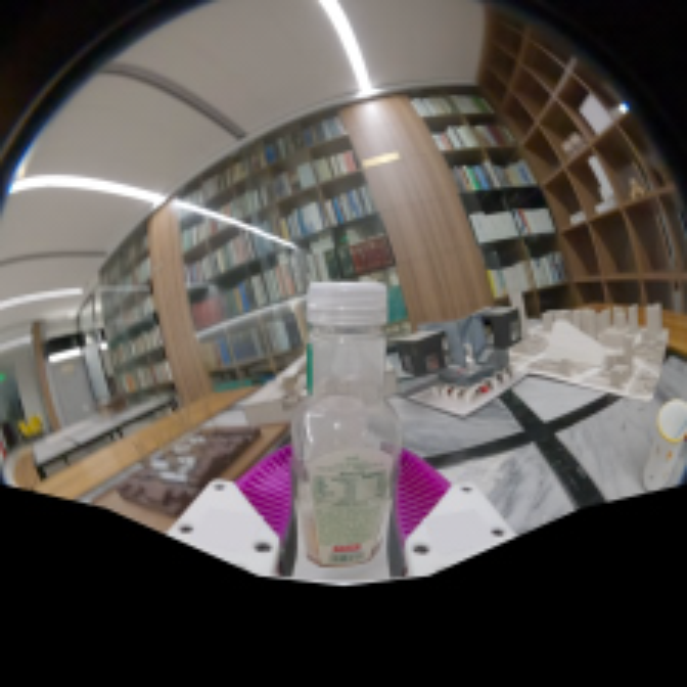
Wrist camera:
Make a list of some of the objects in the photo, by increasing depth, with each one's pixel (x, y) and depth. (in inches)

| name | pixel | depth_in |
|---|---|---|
| white architectural model | [446, 397] | 27.1 |
| wooden bookshelf | [525, 249] | 74.5 |
| book | [308, 179] | 87.9 |
| wooden bookshelf | [246, 295] | 101.0 |
| wooden bookshelf | [133, 329] | 121.9 |

